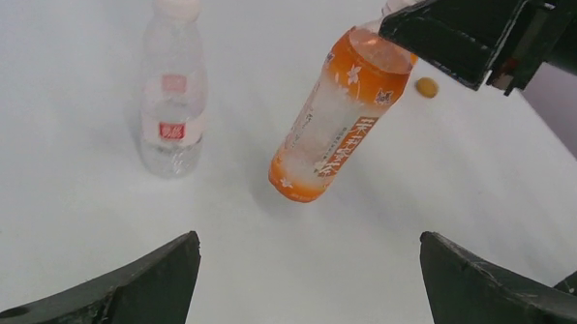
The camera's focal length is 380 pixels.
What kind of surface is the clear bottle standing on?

It is standing on a plain, pale, flat surface that looks like a tabletop.

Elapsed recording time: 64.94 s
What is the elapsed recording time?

The elapsed recording time is 64.94 s.

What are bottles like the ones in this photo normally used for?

Holding drinks.

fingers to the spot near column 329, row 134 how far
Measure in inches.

Distance is 7.5 inches.

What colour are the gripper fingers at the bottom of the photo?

The gripper fingers are black.

